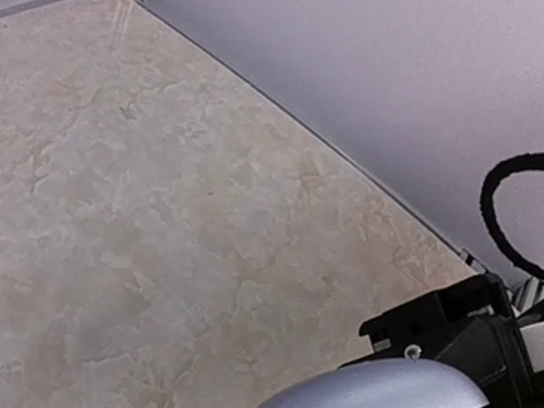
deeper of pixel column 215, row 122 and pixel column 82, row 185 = pixel column 215, row 122
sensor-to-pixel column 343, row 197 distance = 57.5 cm
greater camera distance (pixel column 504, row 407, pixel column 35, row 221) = pixel column 35, row 221
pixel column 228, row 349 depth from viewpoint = 39.8 cm
